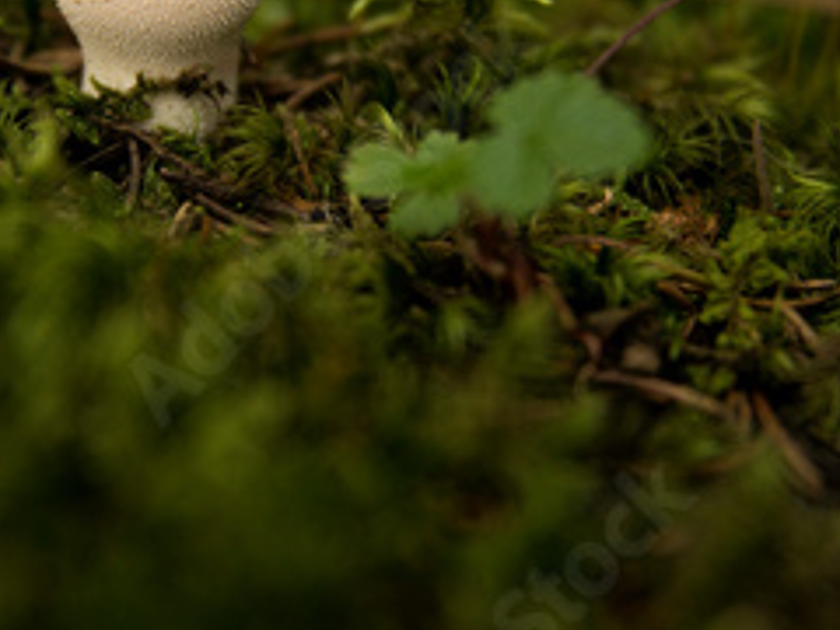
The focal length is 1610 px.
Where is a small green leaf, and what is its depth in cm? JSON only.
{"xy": [554, 141], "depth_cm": 17.6}
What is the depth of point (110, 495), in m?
0.153
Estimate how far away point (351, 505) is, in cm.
15.6
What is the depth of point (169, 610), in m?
0.144
